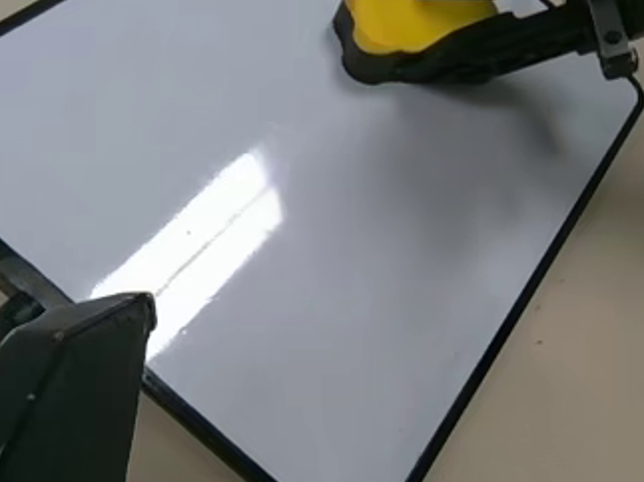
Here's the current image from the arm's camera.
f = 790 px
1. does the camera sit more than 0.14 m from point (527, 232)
yes
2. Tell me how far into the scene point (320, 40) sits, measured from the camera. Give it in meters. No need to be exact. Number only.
0.30
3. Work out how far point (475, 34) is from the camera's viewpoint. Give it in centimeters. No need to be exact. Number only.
29
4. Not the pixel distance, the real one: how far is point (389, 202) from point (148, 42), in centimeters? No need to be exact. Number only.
10
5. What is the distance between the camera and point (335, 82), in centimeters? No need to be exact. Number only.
29
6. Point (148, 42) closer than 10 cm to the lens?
no
